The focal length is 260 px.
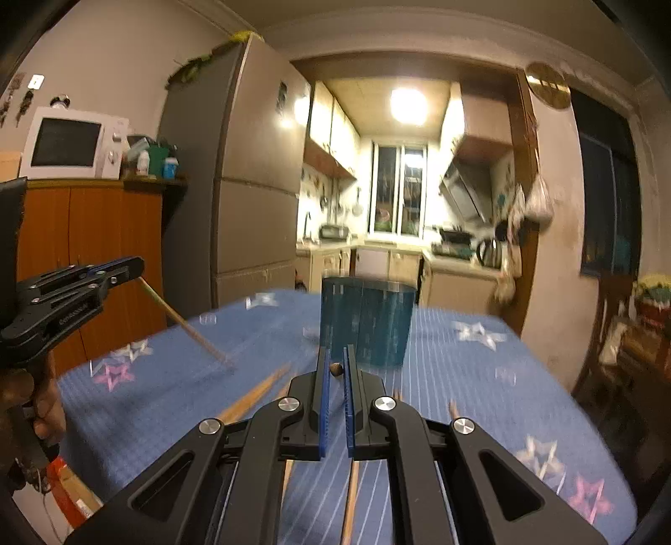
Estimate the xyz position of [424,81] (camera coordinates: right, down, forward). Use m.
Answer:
(0.771, -1.754, 1.595)

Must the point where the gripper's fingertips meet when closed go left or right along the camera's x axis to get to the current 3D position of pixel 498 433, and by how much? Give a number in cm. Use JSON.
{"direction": "right", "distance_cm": 19.8}

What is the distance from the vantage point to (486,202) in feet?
6.09

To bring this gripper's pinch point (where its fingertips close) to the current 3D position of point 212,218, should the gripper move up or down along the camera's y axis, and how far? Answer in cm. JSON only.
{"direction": "up", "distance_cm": 27.8}

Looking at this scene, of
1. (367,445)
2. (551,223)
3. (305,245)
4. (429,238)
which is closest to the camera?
(367,445)

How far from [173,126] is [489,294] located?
201.8 cm

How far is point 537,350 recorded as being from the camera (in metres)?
1.14

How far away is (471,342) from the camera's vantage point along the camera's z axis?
1.671 ft

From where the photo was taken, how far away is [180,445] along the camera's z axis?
54 mm

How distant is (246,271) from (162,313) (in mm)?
408

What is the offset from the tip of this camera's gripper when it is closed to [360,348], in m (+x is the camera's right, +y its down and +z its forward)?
(0.041, 0.063, 0.272)

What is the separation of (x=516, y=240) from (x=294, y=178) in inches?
49.90

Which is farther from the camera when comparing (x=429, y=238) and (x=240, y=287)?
(x=429, y=238)

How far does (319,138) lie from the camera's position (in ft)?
6.36

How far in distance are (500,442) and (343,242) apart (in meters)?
2.85

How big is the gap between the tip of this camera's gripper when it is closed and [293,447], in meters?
0.07

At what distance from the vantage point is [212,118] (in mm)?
781

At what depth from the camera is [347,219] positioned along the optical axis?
3.52 m

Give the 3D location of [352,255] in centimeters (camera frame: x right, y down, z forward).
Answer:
(21.8, -36.2, 307.9)

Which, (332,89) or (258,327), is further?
(332,89)

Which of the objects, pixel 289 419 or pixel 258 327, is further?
pixel 258 327

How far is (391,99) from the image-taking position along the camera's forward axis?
6.751 ft

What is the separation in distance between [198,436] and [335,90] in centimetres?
272.7

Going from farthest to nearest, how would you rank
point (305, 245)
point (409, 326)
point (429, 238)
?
point (429, 238), point (305, 245), point (409, 326)

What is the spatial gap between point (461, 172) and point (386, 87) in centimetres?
106.2

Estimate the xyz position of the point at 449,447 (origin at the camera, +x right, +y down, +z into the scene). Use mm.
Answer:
(35, 49, 62)

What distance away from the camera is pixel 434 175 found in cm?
312.9
